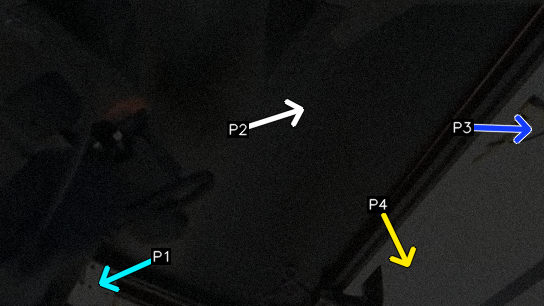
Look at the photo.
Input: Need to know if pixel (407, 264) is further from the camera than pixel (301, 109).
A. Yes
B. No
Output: A
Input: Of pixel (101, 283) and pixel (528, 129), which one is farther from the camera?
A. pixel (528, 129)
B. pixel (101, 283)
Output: A
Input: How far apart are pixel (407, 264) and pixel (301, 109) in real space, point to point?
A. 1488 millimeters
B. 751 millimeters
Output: A
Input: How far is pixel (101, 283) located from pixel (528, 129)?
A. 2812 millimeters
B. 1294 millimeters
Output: B
